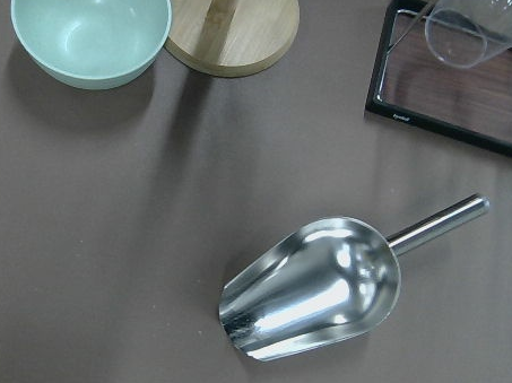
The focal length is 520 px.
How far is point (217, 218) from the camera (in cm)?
46.3
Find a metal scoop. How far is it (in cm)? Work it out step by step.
Position in the image: (323, 287)
Edge pixels: (340, 217), (376, 325)
Size in pixels = sqrt((376 - 340)^2 + (325 - 217)^2) = 114 px
Real size ≈ 9.1 cm
Depth = focal length * real size / size in pixels = 520 * 9.1 / 114 = 41.5 cm
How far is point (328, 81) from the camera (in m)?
0.512
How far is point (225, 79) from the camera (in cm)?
50.0
